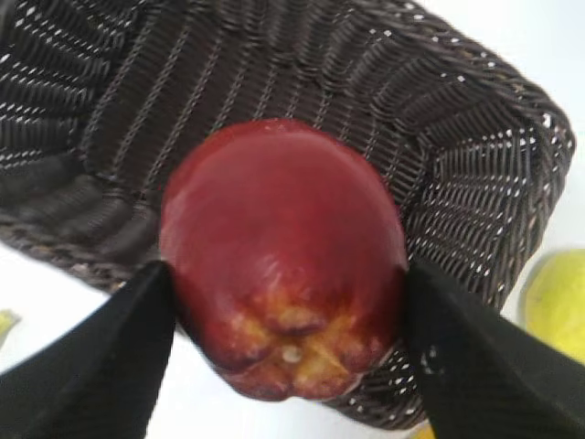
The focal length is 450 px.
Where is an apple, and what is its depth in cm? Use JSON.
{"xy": [283, 247], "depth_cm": 9.6}
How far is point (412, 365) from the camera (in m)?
0.113
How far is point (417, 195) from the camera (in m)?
0.328
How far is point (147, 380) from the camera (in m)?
0.096
